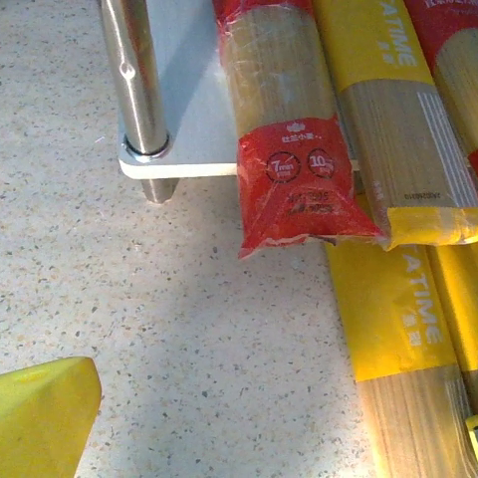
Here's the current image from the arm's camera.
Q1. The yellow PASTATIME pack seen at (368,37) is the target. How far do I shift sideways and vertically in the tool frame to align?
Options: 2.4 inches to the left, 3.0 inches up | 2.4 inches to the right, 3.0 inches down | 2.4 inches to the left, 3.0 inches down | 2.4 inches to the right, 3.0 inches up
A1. 2.4 inches to the right, 3.0 inches up

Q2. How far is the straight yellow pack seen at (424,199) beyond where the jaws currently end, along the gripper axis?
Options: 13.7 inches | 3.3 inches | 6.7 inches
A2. 6.7 inches

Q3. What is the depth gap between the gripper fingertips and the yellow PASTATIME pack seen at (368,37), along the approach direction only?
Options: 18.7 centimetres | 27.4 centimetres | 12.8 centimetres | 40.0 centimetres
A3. 27.4 centimetres

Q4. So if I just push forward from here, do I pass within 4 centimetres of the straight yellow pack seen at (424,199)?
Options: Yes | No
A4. No

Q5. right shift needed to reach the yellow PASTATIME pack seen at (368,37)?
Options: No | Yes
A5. Yes

